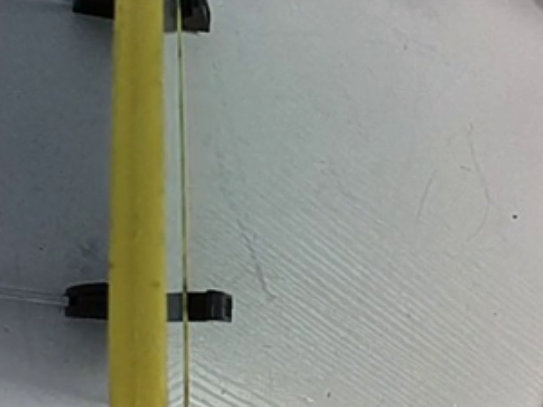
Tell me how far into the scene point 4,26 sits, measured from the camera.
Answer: ~27.6 cm
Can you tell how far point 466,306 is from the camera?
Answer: ~37.5 cm
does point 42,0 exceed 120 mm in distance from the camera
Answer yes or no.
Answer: yes
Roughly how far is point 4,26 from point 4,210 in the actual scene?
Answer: ~9.6 cm
